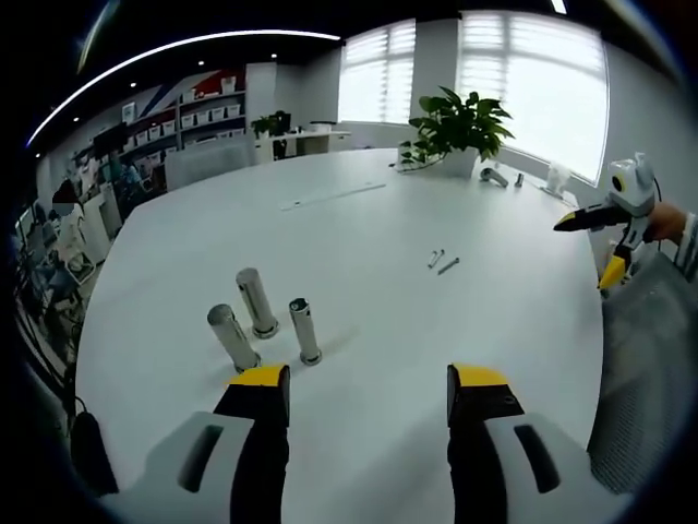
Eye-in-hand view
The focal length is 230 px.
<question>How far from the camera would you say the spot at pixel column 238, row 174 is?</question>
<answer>Relative to the camera, the spot at pixel column 238, row 174 sits at a depth of 73.4 centimetres.</answer>
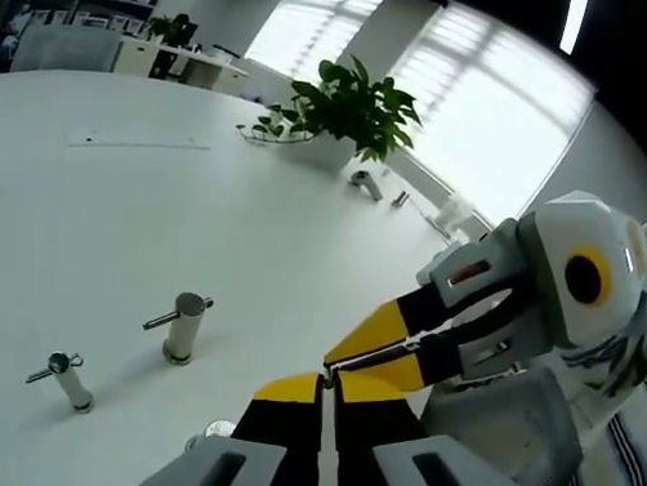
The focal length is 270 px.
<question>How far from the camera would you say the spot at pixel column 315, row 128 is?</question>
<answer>Relative to the camera, the spot at pixel column 315, row 128 sits at a depth of 70.4 centimetres.</answer>
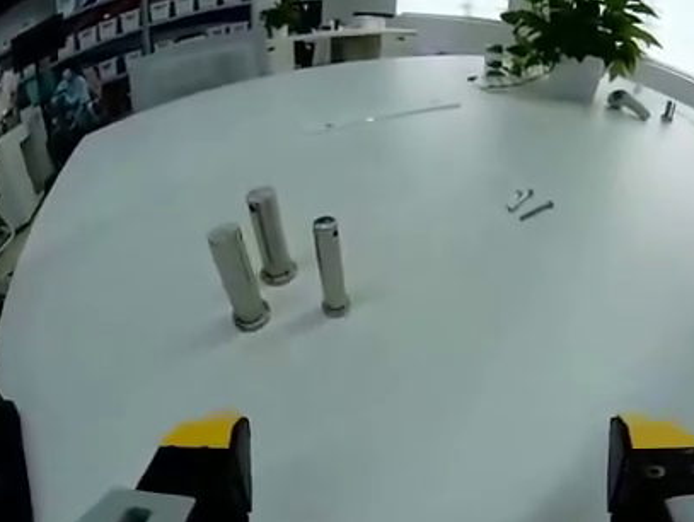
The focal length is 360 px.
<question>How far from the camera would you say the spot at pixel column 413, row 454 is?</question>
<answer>Relative to the camera, the spot at pixel column 413, row 454 sits at a depth of 15.1 centimetres.</answer>
